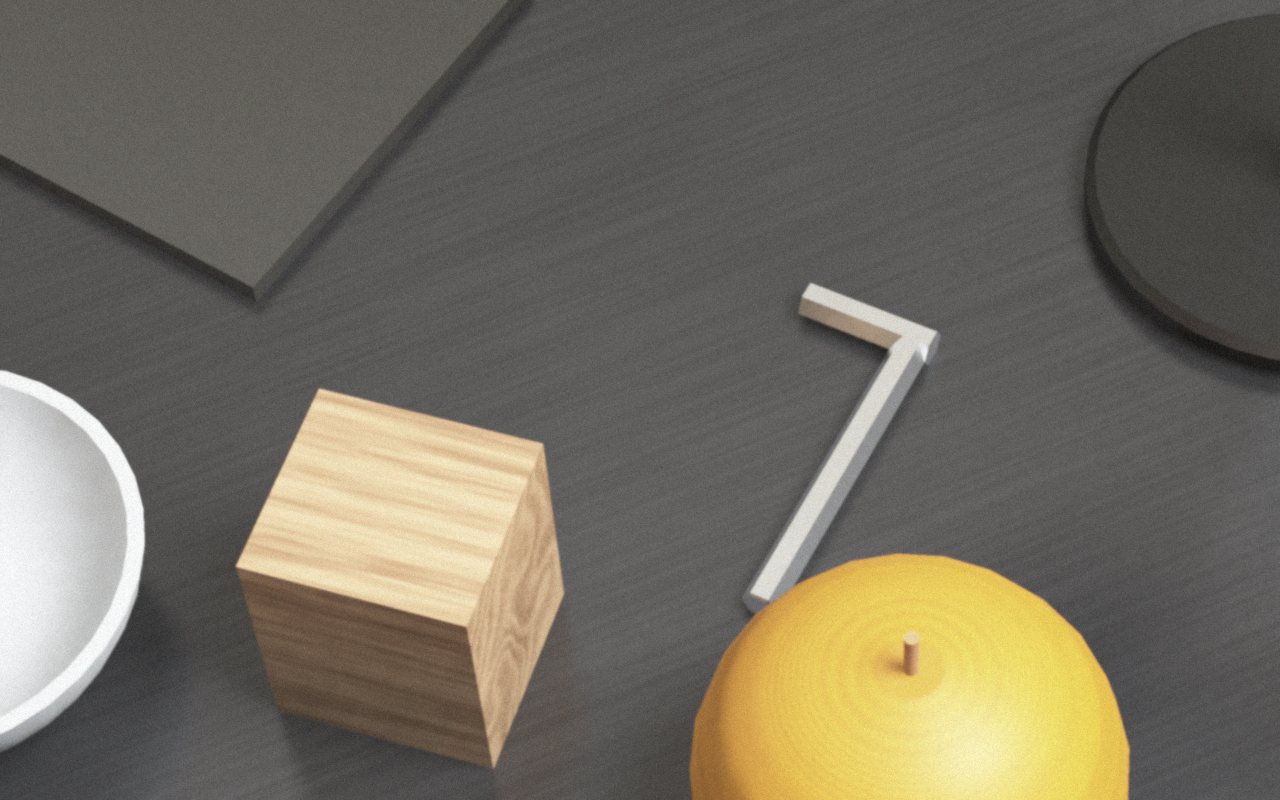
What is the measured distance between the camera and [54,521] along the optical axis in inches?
25.35

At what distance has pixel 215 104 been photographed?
708mm

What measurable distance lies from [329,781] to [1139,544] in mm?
161

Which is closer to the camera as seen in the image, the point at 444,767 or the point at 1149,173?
the point at 444,767

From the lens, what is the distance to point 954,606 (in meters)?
0.55

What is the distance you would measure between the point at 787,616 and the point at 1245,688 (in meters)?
0.11

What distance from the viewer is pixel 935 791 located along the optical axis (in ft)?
1.76

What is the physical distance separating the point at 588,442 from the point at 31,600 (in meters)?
0.11

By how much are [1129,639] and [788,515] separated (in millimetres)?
70

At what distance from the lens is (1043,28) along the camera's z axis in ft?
2.34

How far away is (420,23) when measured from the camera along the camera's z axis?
718mm

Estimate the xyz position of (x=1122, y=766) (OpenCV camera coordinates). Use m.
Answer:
(0.081, 0.062, 0.561)

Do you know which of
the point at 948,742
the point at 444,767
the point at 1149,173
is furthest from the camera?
the point at 1149,173

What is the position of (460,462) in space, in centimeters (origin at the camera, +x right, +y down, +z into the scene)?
(-3.2, 1.1, 59.5)

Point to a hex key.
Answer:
(852, 438)

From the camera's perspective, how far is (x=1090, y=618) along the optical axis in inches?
24.75

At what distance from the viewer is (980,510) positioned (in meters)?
0.64

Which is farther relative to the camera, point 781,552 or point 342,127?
point 342,127
